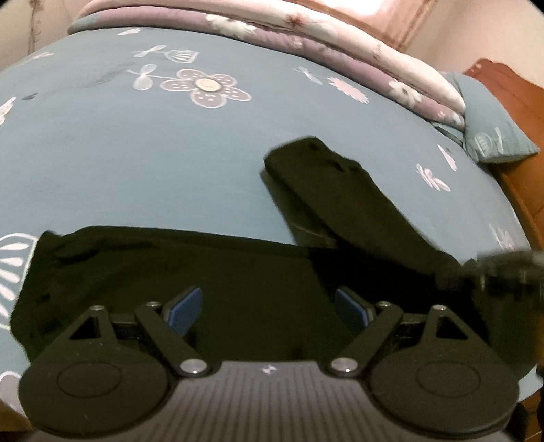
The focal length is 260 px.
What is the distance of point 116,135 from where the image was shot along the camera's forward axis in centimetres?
28.9

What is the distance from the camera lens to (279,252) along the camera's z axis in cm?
25.0

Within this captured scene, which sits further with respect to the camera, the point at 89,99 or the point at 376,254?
the point at 89,99

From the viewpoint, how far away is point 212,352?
0.578 ft

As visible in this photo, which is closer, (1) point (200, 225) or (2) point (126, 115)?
(1) point (200, 225)

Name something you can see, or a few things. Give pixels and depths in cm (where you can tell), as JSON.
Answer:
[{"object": "black sleeve", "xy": [344, 194], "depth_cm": 25.2}, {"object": "blue floral bedsheet", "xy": [133, 163], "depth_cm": 27.0}, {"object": "black knit garment", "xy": [210, 273], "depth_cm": 21.6}, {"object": "blue-grey pillow", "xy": [492, 132]}]

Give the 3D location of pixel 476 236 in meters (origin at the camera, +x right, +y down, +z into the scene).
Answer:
(0.475, 0.031, 0.453)

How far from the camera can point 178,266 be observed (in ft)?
0.684

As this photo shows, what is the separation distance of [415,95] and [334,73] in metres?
0.371

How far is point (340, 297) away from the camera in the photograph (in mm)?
123

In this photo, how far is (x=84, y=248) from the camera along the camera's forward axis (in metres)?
0.175

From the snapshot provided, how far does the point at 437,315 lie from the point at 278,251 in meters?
0.181

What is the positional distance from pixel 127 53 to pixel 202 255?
0.600m

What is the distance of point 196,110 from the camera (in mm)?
375

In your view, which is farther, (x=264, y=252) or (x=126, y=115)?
(x=126, y=115)

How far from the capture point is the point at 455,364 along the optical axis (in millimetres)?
49

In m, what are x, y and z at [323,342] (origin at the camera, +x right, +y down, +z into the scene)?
(0.046, 0.109, 0.209)

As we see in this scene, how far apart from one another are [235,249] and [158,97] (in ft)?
1.043
